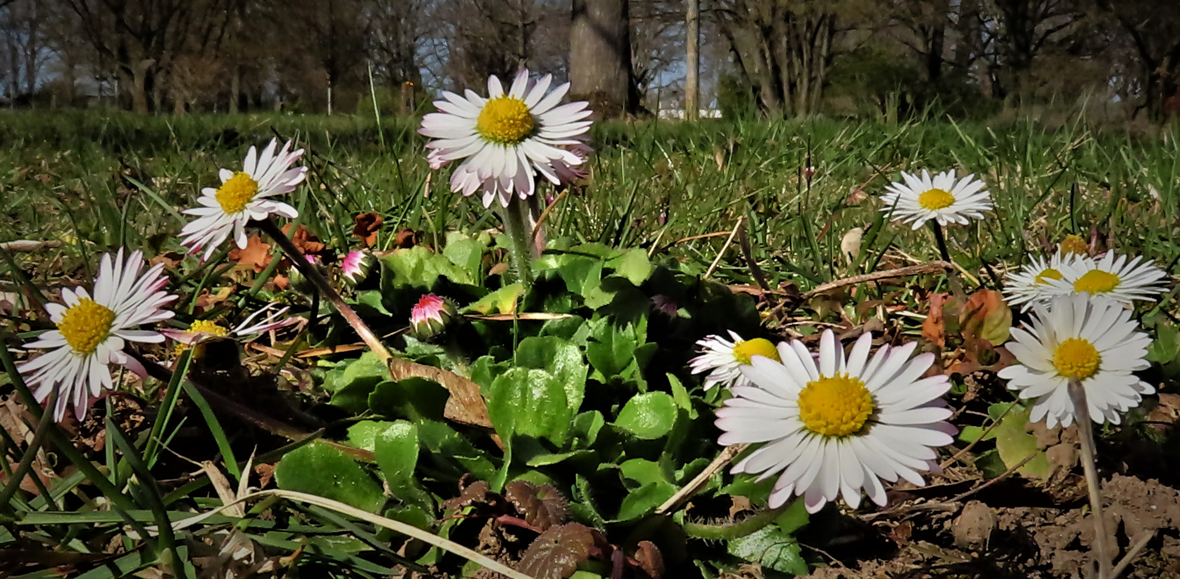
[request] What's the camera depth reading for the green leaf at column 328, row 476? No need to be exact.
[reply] approx. 13 centimeters
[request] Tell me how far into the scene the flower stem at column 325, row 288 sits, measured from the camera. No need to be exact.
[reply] approx. 15 centimeters
